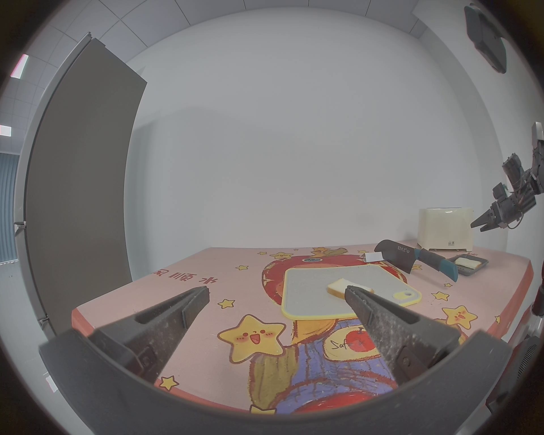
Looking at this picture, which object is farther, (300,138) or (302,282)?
(300,138)

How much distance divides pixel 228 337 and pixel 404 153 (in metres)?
0.988

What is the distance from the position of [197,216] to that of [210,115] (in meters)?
0.516

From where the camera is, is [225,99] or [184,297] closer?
[184,297]

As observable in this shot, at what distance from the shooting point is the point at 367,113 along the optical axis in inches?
23.91

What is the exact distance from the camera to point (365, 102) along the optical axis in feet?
1.987

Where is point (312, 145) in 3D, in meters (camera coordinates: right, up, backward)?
(0.174, 0.318, -0.628)

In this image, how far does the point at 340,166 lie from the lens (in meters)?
0.622

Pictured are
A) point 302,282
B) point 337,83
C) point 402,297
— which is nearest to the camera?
point 402,297

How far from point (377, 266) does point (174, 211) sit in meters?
0.855

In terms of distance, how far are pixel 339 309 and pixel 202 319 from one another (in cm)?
21.2

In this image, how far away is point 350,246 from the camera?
1.959 ft

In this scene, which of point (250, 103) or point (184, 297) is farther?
point (250, 103)

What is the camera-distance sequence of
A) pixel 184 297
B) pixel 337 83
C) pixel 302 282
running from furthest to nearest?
pixel 337 83 → pixel 302 282 → pixel 184 297

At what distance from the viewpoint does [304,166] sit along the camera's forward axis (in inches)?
24.86

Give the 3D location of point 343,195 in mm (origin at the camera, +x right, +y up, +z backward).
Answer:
(305, 92, -621)

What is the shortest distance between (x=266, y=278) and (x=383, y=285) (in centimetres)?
25.6

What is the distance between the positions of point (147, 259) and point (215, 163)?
675 mm

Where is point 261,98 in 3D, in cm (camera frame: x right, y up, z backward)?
(-6.3, 58.8, -63.4)

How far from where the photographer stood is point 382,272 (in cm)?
30.8

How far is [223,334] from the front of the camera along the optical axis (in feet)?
0.516

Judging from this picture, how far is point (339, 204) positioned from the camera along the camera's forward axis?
623 millimetres

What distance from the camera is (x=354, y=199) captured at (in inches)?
24.35
